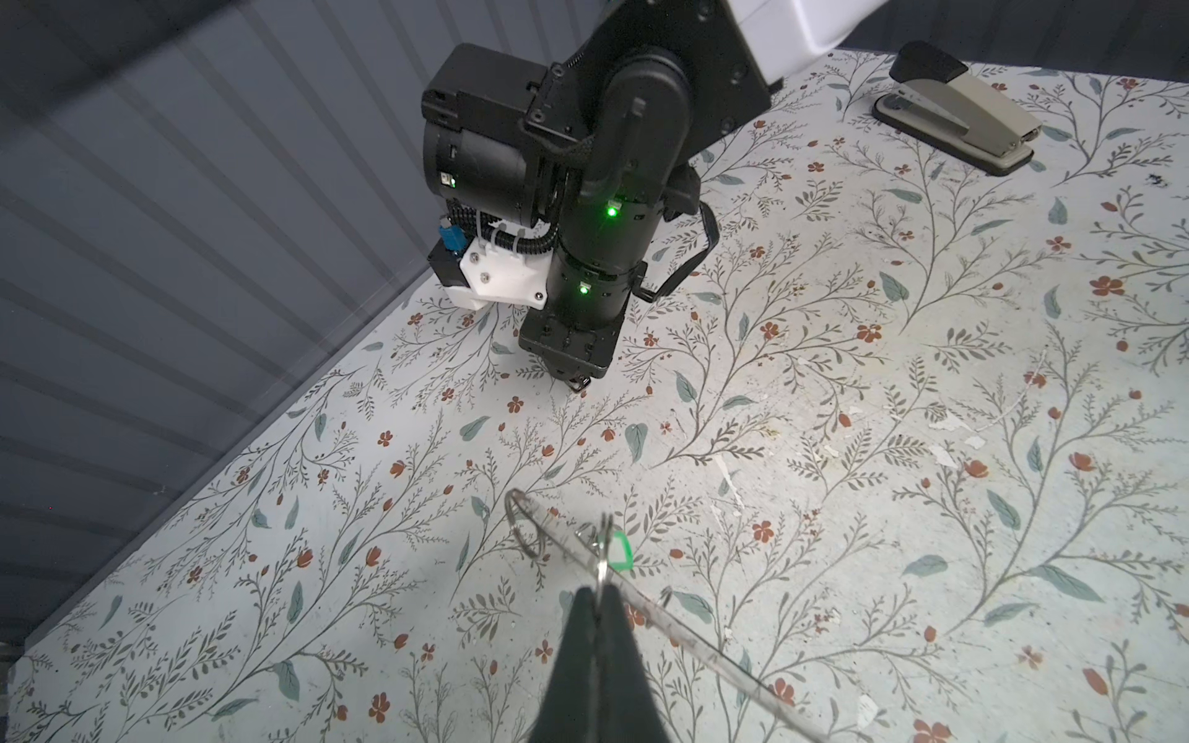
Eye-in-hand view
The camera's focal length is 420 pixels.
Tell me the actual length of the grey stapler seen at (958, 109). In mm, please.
Approx. 138 millimeters

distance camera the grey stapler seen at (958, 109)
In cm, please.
Approx. 39.2 centimeters

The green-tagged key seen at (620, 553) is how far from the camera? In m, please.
Approx. 0.311 meters

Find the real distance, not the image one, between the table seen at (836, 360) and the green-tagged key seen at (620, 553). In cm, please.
Approx. 22.6 centimeters

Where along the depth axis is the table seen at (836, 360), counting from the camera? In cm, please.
Approx. 34.0 centimeters

